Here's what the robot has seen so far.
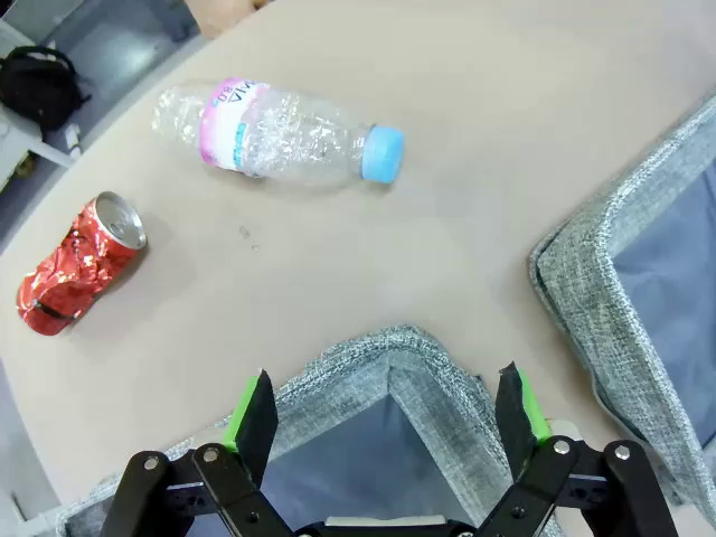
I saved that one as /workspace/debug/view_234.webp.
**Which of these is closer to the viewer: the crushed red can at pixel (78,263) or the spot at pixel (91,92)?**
crushed red can at pixel (78,263)

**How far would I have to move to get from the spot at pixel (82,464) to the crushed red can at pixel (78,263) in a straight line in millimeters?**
184

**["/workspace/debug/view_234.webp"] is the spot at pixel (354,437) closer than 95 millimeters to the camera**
no

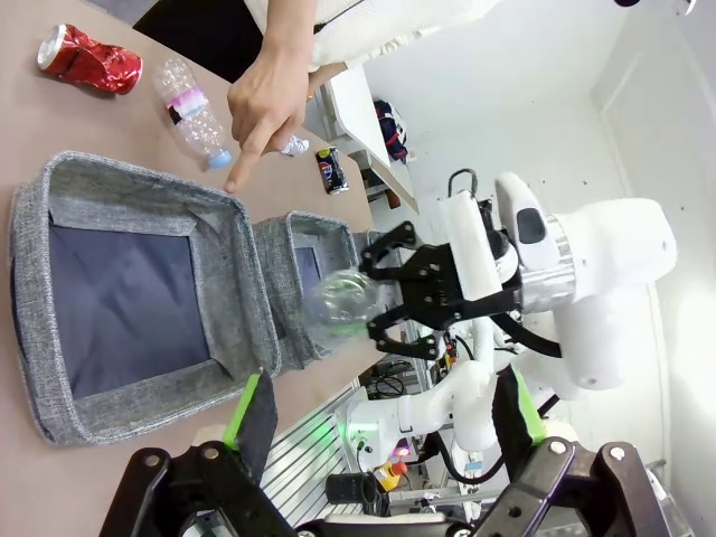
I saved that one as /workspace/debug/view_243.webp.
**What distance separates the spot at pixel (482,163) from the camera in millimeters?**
3570

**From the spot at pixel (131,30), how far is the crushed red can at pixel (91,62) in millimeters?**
160

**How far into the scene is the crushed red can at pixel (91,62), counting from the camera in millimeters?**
312

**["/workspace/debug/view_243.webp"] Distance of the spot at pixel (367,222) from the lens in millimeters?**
1218

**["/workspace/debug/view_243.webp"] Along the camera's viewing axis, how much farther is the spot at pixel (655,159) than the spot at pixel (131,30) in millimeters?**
1967

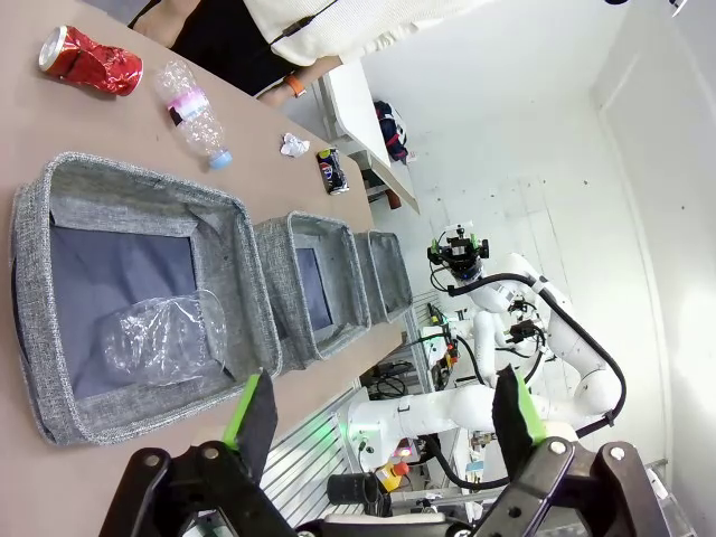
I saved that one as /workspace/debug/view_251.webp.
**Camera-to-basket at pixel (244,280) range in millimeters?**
487

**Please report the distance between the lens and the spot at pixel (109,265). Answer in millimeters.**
349

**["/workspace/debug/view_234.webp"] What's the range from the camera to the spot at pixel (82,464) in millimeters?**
267

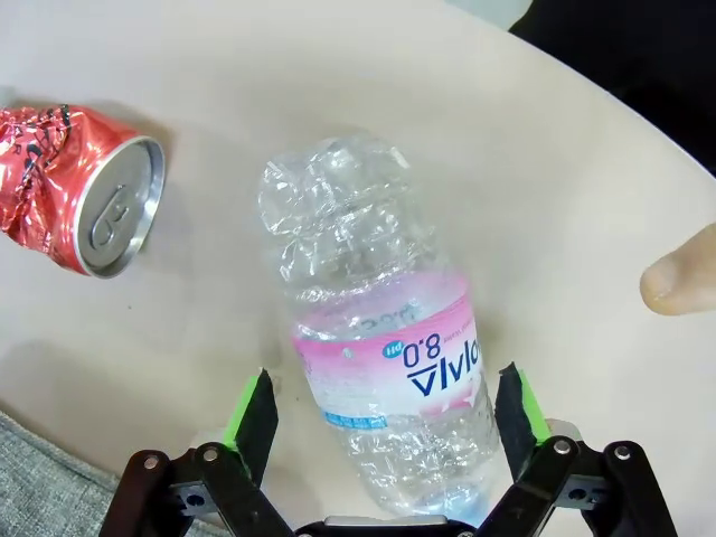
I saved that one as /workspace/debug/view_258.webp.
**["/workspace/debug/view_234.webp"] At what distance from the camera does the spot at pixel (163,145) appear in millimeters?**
282

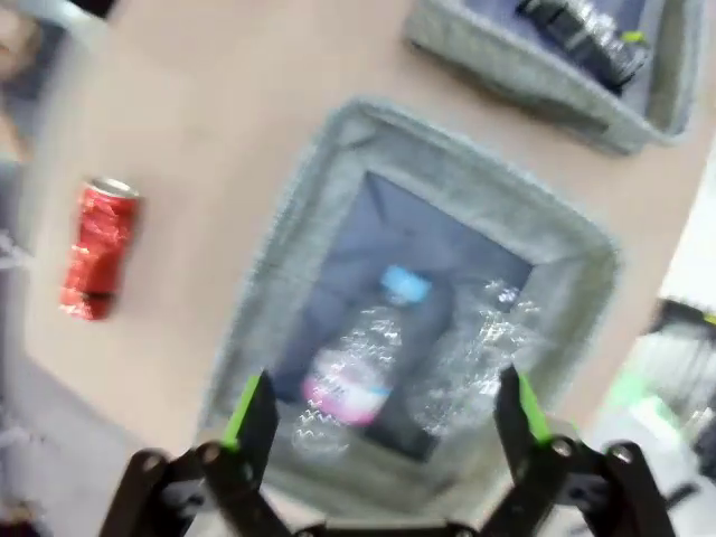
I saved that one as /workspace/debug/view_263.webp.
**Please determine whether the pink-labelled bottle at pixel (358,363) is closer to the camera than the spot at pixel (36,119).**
yes

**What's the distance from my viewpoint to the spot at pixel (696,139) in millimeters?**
283

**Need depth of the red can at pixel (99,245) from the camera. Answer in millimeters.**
289

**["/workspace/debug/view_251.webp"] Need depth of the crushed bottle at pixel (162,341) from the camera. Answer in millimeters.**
386

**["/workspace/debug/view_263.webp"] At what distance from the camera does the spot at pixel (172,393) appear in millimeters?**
357

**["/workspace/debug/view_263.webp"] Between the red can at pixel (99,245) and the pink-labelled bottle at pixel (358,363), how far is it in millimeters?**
234

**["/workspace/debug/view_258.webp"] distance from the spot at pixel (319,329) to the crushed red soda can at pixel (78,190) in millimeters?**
83

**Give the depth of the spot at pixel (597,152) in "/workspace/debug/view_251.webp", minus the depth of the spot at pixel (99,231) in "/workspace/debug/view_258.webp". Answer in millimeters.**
3081

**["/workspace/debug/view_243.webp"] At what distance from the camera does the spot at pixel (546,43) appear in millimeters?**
2322

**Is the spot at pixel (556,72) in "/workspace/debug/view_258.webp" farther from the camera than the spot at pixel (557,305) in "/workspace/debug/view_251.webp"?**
no

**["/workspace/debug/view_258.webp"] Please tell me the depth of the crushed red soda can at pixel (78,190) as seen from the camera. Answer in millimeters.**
96

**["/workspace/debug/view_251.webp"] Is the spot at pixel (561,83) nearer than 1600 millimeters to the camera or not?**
no

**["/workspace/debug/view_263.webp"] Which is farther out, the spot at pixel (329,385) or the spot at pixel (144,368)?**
spot at pixel (144,368)

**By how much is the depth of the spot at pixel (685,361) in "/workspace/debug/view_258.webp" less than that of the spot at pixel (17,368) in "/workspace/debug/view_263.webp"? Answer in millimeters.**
1327

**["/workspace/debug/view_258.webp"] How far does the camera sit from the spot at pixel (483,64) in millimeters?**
136

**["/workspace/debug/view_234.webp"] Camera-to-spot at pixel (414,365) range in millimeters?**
215

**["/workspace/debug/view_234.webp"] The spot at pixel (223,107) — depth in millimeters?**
220

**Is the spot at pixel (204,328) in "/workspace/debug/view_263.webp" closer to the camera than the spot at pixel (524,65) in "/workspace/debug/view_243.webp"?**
yes

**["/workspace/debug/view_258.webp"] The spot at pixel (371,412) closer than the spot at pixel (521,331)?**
yes

